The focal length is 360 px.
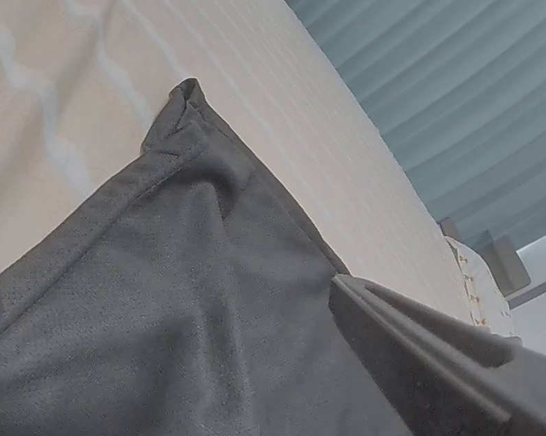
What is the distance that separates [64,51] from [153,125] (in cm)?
7.1

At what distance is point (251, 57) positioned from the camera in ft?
1.43

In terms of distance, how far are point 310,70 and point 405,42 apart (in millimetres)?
905

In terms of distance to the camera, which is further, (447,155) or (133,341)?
(447,155)

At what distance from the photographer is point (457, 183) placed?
66.92 inches

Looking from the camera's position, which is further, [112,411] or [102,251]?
[102,251]

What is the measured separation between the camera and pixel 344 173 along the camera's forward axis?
545mm

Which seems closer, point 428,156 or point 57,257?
point 57,257

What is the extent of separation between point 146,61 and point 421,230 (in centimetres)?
90.2

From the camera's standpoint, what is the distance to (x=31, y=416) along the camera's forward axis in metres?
0.10

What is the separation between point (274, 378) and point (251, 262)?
7.0 centimetres

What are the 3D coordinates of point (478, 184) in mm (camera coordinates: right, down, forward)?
(978, -110, 1688)

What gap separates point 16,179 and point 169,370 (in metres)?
0.10

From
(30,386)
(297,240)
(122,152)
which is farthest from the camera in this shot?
(297,240)

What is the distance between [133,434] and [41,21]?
0.21 meters

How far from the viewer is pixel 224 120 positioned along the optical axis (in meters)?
0.29

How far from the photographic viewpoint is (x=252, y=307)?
0.22m

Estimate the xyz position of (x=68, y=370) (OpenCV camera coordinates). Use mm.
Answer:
(-65, 57, 111)

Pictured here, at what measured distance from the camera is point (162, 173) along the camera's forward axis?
187 mm

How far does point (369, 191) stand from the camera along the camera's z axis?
2.121ft

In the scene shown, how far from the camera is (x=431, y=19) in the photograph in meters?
1.32

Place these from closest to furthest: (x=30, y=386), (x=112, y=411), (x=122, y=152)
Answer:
(x=30, y=386) < (x=112, y=411) < (x=122, y=152)

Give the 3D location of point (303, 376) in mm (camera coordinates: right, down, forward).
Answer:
(23, 102, 237)
